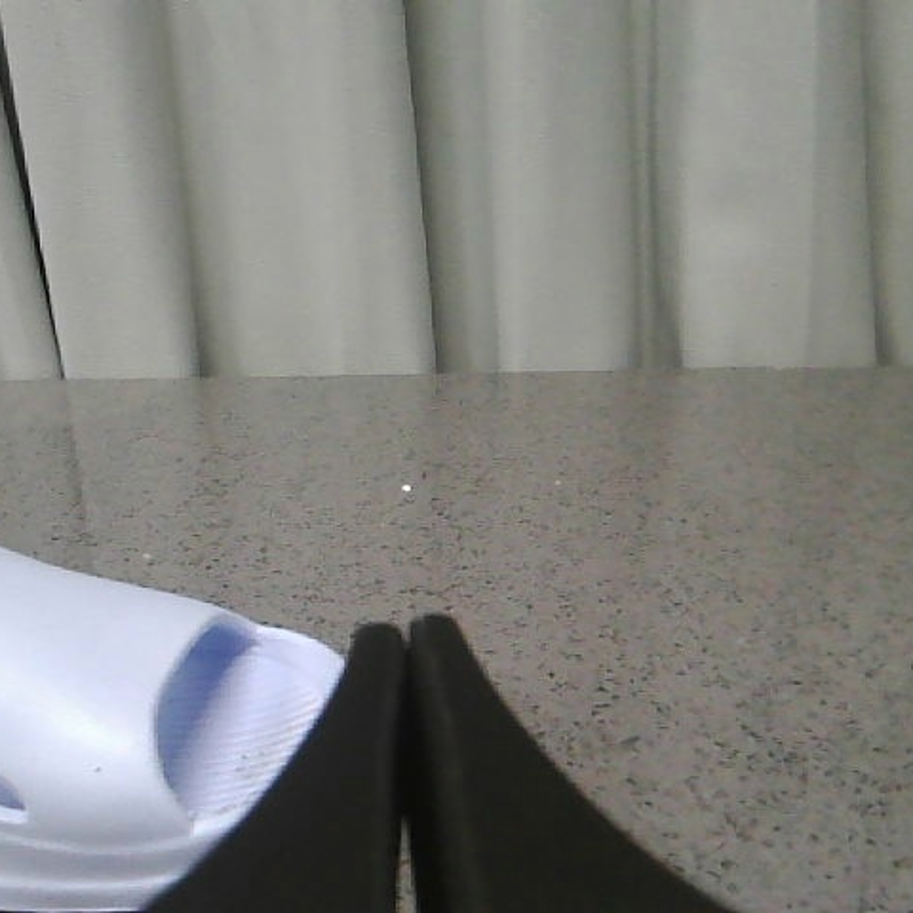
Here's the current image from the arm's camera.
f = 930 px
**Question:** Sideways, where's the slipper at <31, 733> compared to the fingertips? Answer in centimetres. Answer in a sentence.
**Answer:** It comes to 8.6 cm to the left.

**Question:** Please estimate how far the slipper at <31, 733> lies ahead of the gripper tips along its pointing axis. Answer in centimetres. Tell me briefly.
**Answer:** Roughly 8.1 cm ahead of the tips.

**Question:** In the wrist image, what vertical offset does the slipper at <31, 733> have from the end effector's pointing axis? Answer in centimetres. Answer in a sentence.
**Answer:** The slipper at <31, 733> is 6.9 cm down.

